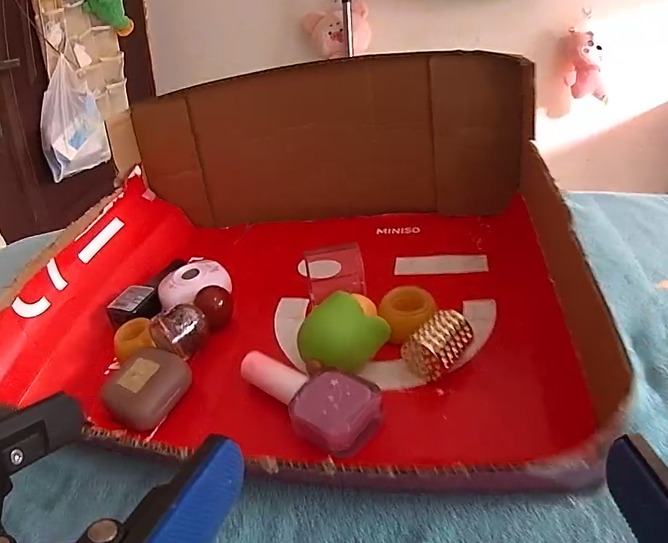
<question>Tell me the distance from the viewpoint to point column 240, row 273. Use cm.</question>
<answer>It's about 33.5 centimetres away.</answer>
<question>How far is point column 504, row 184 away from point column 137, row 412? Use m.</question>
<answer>roughly 0.310 metres</answer>
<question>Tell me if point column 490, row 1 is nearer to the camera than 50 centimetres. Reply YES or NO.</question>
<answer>NO</answer>
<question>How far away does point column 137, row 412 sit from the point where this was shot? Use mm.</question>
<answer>Close to 205 millimetres.</answer>
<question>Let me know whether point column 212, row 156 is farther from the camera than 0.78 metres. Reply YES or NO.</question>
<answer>NO</answer>
